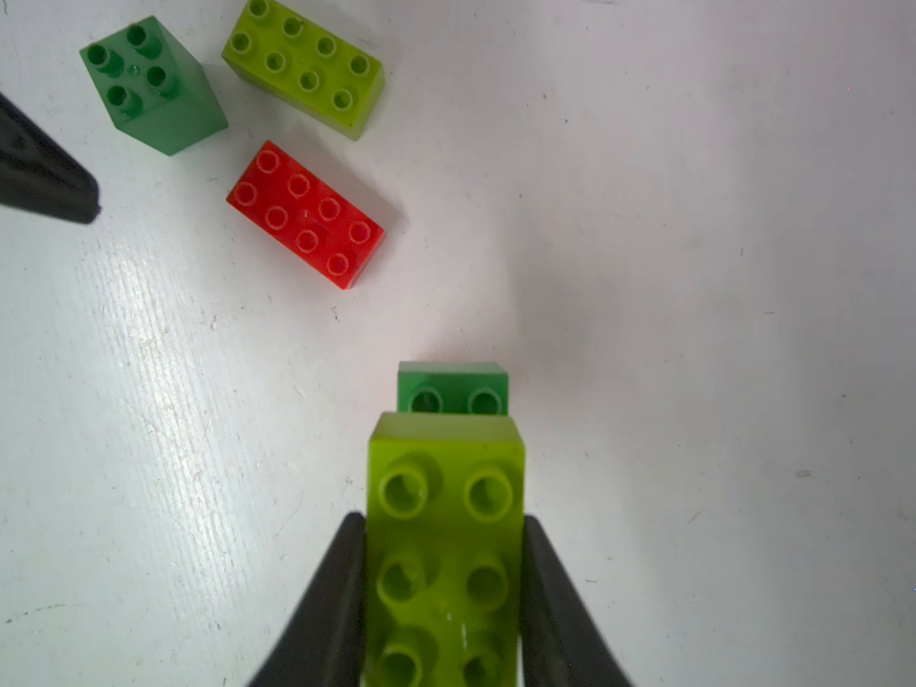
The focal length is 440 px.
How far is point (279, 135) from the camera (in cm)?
21.6
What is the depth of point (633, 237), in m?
0.228
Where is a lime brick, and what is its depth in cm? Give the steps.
Position in the image: (293, 59)
Edge pixels: (235, 26), (374, 103)
Size in pixels = sqrt((374 - 235)^2 + (103 - 26)^2) = 159 px
Actual size ≈ 6.6 cm
Distance = focal length * actual size / size in pixels = 440 * 6.6 / 159 = 18.3 cm
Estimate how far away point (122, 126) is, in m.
0.174
